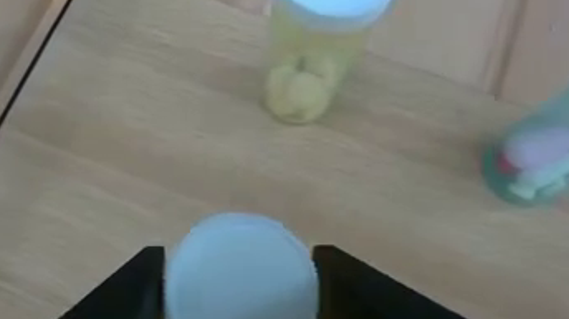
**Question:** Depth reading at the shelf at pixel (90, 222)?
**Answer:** Approximately 15.2 cm.

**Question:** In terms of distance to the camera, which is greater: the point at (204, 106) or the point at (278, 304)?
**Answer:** The point at (204, 106).

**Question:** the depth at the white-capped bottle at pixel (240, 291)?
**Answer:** Approximately 9.1 cm.

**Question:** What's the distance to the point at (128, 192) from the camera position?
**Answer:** Approximately 15.6 cm.

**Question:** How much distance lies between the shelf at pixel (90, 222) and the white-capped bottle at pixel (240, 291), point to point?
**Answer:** Approximately 7.9 cm.

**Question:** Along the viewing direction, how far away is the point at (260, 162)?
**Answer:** Approximately 16.4 cm.

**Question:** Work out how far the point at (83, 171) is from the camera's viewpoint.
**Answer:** Approximately 15.6 cm.

